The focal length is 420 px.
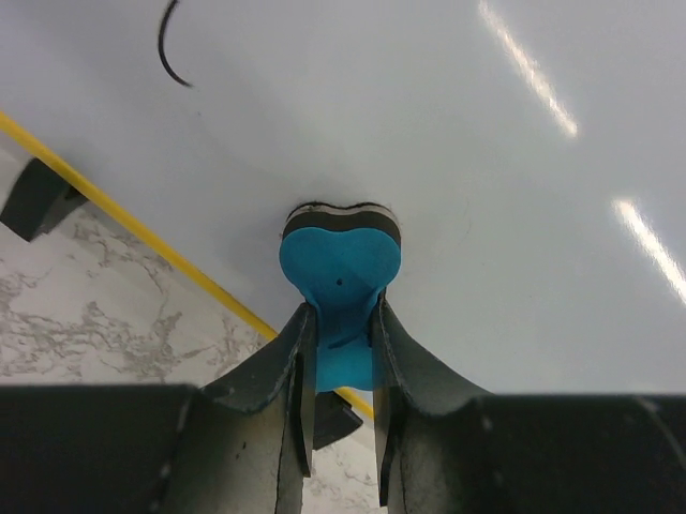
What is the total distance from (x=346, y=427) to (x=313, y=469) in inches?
1.69

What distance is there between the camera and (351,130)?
0.444ft

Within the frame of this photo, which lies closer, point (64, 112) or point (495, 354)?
point (64, 112)

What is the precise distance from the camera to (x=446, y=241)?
150mm

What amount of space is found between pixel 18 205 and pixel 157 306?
0.216ft

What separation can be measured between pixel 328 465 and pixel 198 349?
3.71 inches

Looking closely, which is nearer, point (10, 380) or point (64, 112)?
point (64, 112)

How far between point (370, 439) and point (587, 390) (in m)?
0.114

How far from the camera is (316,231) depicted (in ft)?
0.410

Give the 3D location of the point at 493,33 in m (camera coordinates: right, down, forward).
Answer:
(0.043, -0.066, 0.123)

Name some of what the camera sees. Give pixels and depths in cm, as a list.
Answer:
- blue eraser [341,257]: 12.8 cm
- short dark curved stroke [162,47]: 12.6 cm

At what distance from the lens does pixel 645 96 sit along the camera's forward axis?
12.6cm

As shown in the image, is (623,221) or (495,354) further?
(495,354)

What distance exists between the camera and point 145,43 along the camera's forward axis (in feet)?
0.412

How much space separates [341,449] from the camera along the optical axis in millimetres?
225

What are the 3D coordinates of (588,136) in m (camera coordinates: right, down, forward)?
(0.076, -0.039, 0.132)

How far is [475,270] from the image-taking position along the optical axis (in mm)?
154

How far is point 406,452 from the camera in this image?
72 mm
